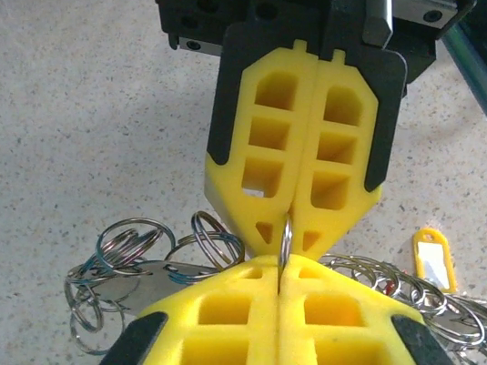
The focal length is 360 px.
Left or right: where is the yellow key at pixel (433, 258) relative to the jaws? right
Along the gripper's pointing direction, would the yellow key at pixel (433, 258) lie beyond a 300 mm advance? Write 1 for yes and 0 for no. 0
